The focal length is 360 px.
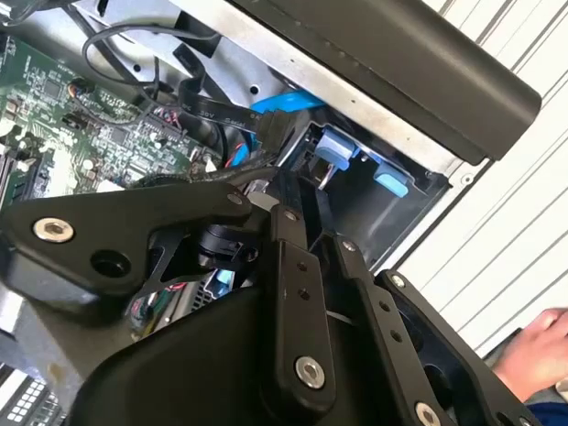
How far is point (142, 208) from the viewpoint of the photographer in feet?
0.285

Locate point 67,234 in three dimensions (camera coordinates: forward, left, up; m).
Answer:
(0.070, 0.042, -0.004)

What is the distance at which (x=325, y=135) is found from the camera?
0.165 m

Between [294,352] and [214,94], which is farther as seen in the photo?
[214,94]

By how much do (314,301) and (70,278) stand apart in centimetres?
5.0

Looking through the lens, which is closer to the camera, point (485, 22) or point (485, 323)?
point (485, 22)

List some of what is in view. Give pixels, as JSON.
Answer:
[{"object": "blue disk wire", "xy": [293, 100]}]

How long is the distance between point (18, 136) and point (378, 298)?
1.110ft

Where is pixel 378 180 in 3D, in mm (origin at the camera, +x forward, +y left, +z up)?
(168, -44, 15)

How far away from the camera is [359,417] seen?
0.230 ft

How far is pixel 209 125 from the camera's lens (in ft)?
1.004

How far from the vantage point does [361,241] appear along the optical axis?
220 mm

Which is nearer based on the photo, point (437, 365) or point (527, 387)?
point (437, 365)

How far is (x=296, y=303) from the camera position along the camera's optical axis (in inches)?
3.17

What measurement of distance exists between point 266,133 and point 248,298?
5.8 cm

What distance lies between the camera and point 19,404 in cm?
34.7

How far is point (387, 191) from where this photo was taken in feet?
0.726

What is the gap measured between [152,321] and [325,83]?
27.4 centimetres
